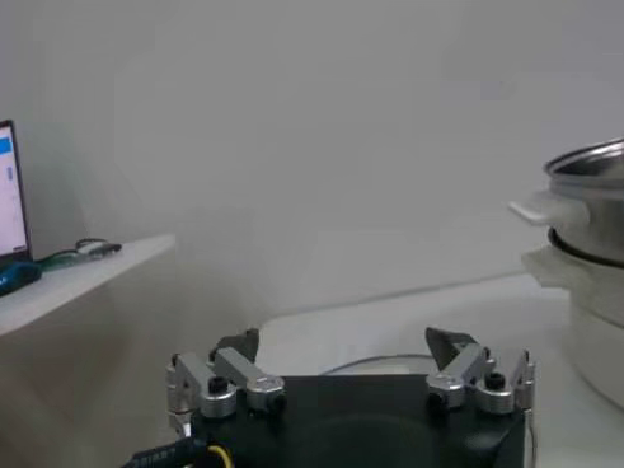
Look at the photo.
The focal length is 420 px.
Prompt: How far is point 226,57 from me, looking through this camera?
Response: In camera coordinates, point 226,57 has a depth of 71.7 centimetres.

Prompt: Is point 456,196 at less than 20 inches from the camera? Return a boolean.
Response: false

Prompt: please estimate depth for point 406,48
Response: The camera sees point 406,48 at a depth of 67.3 centimetres.

